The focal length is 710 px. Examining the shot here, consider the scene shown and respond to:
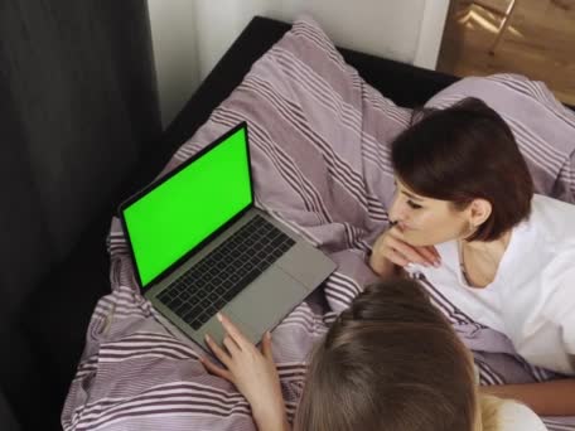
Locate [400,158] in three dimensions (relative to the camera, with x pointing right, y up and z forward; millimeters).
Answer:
(169, 86, 1056)

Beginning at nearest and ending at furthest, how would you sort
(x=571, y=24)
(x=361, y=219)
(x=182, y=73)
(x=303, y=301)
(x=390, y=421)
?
1. (x=390, y=421)
2. (x=303, y=301)
3. (x=361, y=219)
4. (x=182, y=73)
5. (x=571, y=24)

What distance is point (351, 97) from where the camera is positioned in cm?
156

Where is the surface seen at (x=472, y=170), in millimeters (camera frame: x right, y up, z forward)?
(268, 65, 1022)

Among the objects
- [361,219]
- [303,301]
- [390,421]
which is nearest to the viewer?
[390,421]

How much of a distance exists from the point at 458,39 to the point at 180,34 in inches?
48.3

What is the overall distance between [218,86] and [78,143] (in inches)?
18.3

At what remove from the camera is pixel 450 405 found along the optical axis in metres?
0.71

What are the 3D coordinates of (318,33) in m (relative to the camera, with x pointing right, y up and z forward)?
(0.07, 0.42, 1.62)

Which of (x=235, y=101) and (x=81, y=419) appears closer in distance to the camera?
(x=81, y=419)

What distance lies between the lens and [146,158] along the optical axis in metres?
1.41

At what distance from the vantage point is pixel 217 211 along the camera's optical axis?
1.25 meters

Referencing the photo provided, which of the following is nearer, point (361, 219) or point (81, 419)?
point (81, 419)

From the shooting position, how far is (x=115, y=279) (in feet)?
3.84

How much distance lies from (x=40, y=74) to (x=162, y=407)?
518 mm

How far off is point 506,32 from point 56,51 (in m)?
1.98

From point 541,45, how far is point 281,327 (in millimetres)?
1864

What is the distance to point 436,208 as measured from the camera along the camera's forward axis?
1.07 m

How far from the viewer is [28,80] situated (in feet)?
3.33

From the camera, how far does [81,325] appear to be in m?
1.15

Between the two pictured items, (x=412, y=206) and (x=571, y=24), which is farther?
(x=571, y=24)

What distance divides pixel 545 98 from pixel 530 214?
533 mm

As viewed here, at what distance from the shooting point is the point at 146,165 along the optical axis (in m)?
1.39
